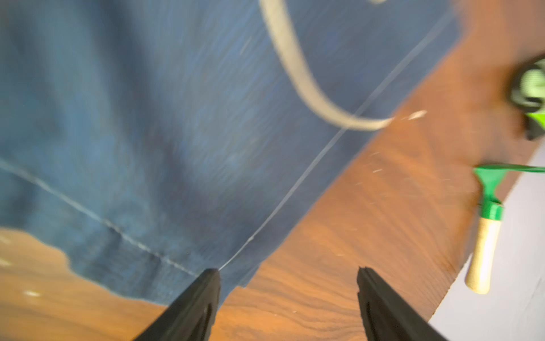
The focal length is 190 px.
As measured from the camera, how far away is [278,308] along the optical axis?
0.15 meters

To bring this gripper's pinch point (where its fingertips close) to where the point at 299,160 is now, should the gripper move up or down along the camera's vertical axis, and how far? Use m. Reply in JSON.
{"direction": "up", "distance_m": 0.056}

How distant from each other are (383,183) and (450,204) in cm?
11.8

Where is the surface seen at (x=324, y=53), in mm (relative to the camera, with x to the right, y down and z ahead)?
(27, -59, 104)

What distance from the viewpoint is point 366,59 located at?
0.12 metres

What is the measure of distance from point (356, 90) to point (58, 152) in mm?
146

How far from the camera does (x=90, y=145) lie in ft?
0.24

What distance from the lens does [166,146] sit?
0.286 ft

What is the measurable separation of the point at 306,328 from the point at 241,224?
11.7 cm

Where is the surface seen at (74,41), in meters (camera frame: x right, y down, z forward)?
(-0.067, -0.040, 0.064)

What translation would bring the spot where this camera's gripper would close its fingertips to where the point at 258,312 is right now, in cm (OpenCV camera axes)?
(-1.3, 4.7, 4.6)

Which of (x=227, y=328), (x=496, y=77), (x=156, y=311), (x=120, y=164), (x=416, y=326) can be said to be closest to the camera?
(x=416, y=326)

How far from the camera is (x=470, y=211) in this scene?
232mm

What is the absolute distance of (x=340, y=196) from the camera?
0.473ft

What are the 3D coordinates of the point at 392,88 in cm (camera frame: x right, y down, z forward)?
(8.2, -5.3, 13.4)

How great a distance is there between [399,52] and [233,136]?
0.12 metres

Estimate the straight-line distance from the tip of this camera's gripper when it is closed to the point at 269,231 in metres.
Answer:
0.04

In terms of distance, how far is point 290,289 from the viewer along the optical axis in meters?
0.15

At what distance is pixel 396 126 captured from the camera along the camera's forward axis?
148mm

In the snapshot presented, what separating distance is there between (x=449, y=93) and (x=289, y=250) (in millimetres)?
183

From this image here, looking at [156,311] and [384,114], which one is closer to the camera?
[156,311]

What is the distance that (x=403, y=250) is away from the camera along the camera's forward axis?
195 millimetres

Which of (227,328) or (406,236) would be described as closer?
(227,328)

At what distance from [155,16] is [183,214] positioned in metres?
0.08

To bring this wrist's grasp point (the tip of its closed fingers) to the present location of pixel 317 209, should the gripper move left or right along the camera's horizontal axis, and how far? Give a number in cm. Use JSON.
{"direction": "right", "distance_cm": 3.0}

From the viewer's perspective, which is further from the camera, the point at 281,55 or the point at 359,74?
the point at 359,74

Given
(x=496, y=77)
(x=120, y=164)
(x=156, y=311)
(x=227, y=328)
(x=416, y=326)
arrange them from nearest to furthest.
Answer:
1. (x=416, y=326)
2. (x=120, y=164)
3. (x=156, y=311)
4. (x=227, y=328)
5. (x=496, y=77)
